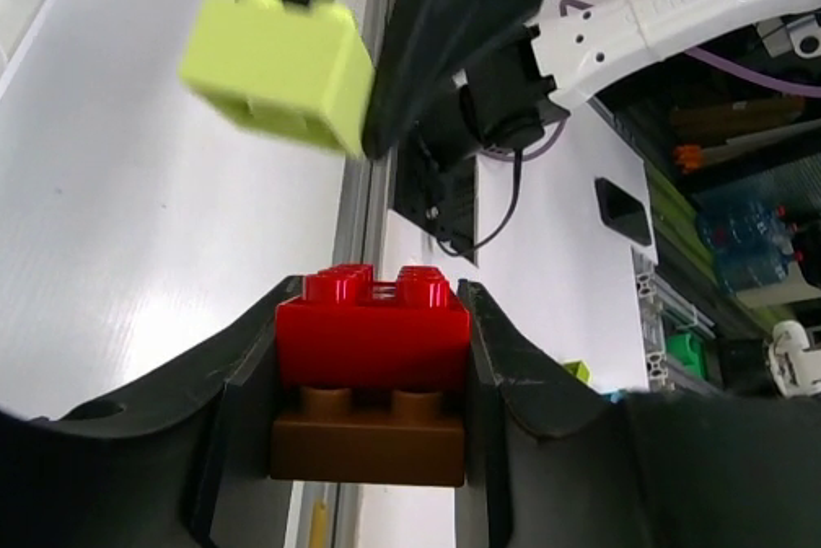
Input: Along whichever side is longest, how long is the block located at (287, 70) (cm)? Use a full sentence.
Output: Lengthwise, the block located at (287, 70) comes in at around 3.8 cm.
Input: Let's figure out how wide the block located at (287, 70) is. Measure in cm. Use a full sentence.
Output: The block located at (287, 70) has a width of 2.7 cm.
